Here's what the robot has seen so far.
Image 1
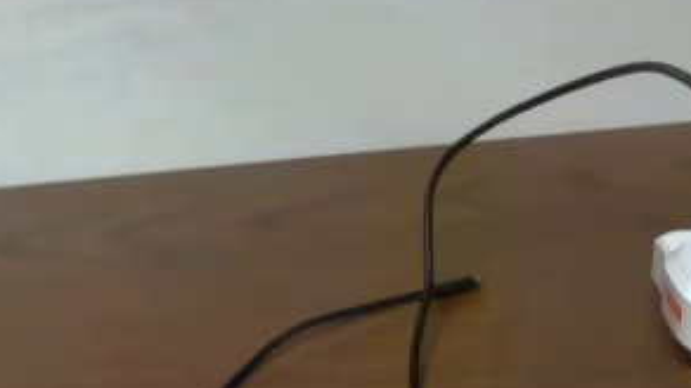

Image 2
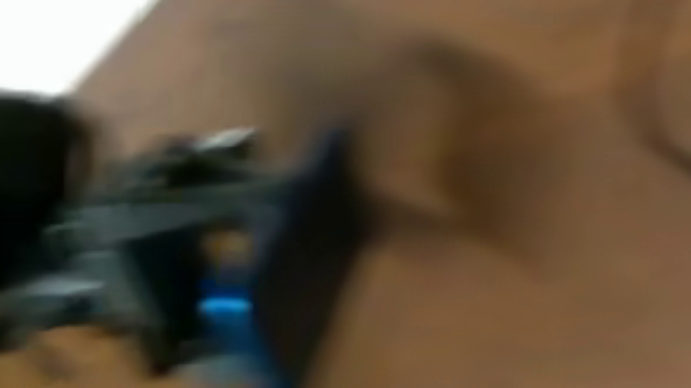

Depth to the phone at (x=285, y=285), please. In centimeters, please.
Estimated at 31.6 centimetres.

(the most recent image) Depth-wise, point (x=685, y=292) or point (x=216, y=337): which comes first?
That's point (x=216, y=337).

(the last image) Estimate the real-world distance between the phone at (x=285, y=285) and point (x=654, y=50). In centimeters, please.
Just about 22.0 centimetres.

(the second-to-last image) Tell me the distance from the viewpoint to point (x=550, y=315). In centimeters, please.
The camera is 39.7 centimetres from point (x=550, y=315).

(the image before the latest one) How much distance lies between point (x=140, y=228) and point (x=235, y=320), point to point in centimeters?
Around 15.7 centimetres, point to point.

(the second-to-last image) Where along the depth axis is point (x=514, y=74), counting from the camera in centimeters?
Depth: 58.6 centimetres.

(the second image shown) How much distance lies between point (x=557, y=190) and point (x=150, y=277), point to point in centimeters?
About 21.5 centimetres.

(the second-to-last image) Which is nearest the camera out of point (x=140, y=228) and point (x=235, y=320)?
That would be point (x=235, y=320).

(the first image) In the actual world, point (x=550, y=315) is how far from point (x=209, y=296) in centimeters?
About 19.9 centimetres apart.

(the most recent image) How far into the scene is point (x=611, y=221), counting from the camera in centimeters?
Point (x=611, y=221) sits about 38.3 centimetres away.

